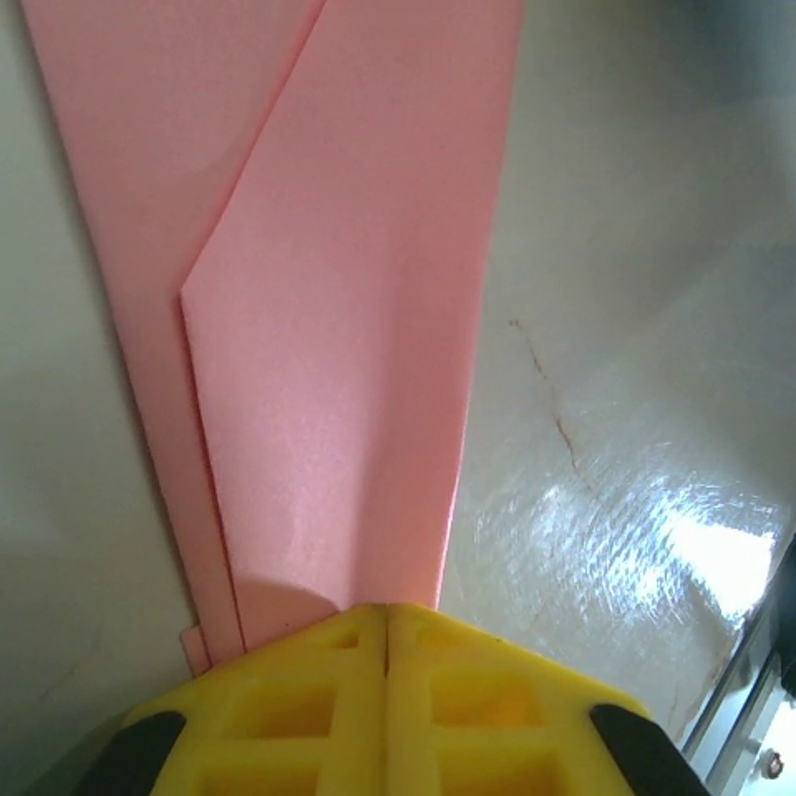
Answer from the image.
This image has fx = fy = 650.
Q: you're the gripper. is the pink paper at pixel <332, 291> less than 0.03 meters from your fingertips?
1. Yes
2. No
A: 2
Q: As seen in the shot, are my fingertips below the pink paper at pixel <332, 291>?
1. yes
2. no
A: 1
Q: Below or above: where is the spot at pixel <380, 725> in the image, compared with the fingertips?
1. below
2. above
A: 1
